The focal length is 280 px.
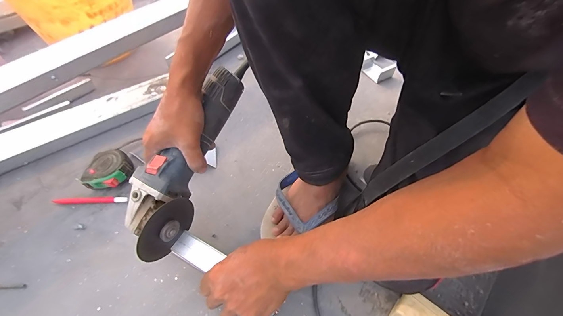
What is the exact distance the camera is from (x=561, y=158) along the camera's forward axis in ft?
0.450

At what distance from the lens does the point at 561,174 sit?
13.8 centimetres

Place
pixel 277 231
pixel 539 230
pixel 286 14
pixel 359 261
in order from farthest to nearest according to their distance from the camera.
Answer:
1. pixel 277 231
2. pixel 359 261
3. pixel 286 14
4. pixel 539 230

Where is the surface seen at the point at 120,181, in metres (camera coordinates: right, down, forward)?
(-0.312, 0.046, 0.538)

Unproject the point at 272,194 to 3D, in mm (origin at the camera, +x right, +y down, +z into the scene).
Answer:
(-18, 69, 527)

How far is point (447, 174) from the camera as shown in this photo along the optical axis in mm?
206

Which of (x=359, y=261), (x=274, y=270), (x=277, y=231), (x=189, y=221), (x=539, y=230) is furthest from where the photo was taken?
(x=277, y=231)

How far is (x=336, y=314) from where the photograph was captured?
16.30 inches

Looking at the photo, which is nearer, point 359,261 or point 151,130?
point 359,261

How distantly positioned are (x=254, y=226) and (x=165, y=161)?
19.4 centimetres

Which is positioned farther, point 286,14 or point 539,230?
point 286,14

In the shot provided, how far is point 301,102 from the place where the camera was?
0.993 feet

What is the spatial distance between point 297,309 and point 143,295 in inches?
9.20

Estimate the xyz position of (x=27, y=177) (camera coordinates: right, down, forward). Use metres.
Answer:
(-0.522, 0.040, 0.570)

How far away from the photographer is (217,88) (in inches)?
16.50

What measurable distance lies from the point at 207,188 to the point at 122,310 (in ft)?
0.757

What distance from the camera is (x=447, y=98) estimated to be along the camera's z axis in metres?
0.330

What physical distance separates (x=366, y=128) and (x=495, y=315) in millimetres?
395

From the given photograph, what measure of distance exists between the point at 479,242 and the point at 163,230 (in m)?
0.343

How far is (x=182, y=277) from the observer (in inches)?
17.11

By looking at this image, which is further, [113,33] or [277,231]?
[113,33]

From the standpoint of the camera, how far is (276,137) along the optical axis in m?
0.621

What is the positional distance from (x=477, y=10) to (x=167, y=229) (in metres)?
0.399
